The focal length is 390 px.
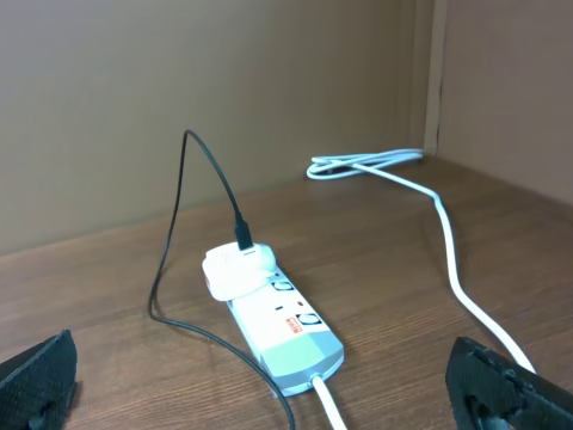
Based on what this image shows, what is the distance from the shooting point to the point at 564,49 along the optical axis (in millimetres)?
475

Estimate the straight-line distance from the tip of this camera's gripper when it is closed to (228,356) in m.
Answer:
0.260

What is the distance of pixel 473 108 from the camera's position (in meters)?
0.617

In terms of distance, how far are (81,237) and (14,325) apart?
0.634ft

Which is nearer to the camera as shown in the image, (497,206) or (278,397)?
(278,397)

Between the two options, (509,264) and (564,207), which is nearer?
(509,264)

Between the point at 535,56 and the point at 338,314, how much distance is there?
42.2 cm

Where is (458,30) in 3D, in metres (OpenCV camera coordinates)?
(0.263, -0.283, 0.606)

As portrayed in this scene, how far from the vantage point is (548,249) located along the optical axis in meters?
0.433

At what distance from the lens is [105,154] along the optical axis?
21.43 inches

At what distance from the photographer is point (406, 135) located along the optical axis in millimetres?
727

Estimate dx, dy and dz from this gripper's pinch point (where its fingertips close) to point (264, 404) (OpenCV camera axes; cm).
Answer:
(-1.0, 10.8, 19.6)

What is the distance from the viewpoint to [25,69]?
468mm

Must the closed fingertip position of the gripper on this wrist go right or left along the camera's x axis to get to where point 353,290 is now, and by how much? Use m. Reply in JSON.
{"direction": "right", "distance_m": 0.075}

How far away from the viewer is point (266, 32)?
562mm

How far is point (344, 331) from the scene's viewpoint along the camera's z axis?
35.1 centimetres

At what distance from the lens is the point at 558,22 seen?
0.474m

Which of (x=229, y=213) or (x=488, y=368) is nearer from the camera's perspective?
(x=488, y=368)

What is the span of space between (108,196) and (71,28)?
0.760 ft

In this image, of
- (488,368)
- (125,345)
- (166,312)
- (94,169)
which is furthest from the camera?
(94,169)

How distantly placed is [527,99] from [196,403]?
54.7 cm

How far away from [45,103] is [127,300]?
0.291 m

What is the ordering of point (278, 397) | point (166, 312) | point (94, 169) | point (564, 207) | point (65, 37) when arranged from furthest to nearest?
point (94, 169), point (564, 207), point (65, 37), point (166, 312), point (278, 397)

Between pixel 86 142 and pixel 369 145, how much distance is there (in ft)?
1.530

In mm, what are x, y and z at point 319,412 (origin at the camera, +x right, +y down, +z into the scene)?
(23, 142, 280)

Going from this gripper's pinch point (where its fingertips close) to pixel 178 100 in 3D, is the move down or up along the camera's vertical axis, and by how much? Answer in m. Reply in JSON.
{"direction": "up", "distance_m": 0.201}

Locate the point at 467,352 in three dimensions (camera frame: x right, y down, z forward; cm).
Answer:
(4.0, 3.1, 8.9)
